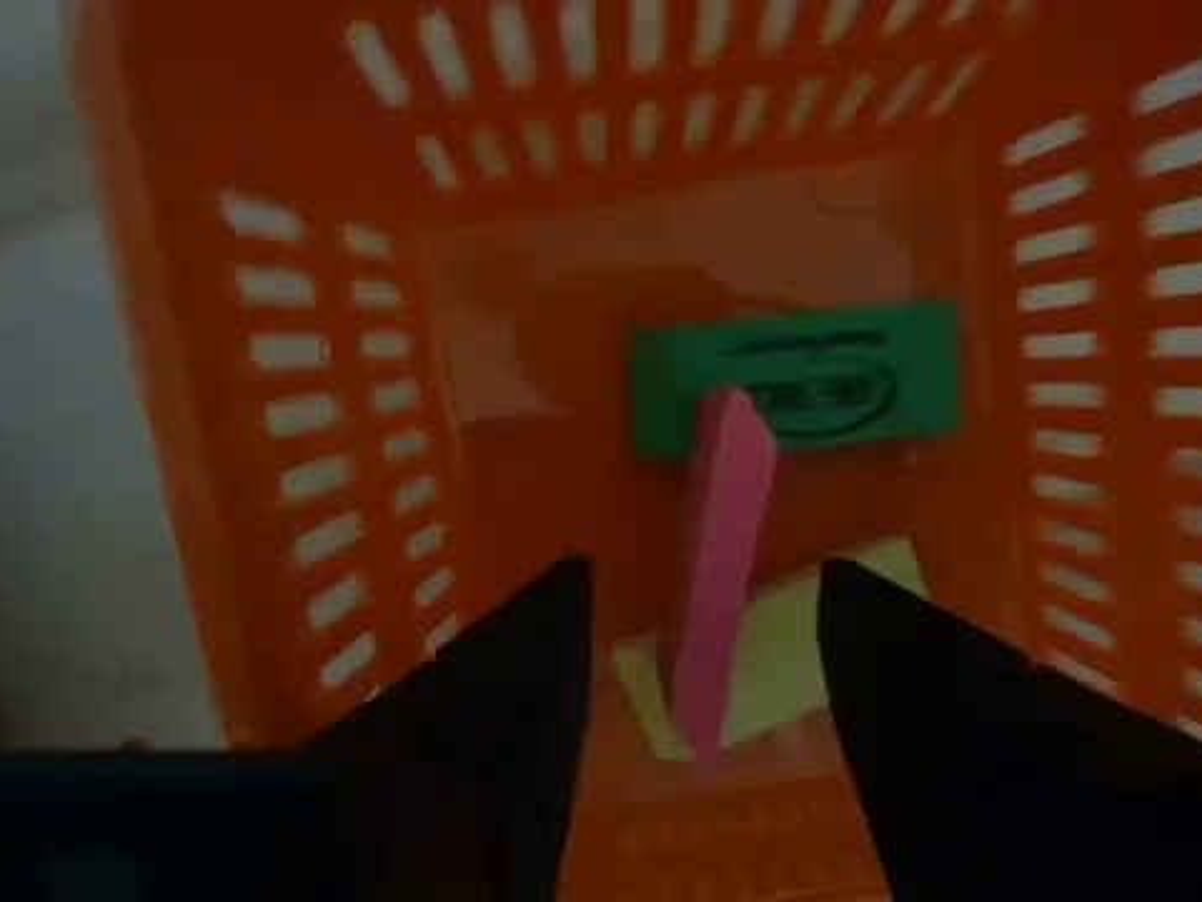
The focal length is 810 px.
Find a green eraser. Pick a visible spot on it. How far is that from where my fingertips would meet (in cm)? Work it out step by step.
Where the fingertips would meet: at (716, 600), depth ≈ 11.0 cm
Green eraser: at (795, 379), depth ≈ 12.0 cm
Forward = object depth - fingertip depth = 12.0 - 11.0 = 1.0 cm
Right of the fingertips ≈ 1.3 cm
Down from the fingertips ≈ -3.1 cm
Straight-line distance = √(forward² + right² + down²) = √(1.0² + 1.3² + (-3.1)²) = 3.5 cm
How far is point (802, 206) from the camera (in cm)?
12.5
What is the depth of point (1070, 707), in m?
0.065
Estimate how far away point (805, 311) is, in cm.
12.7
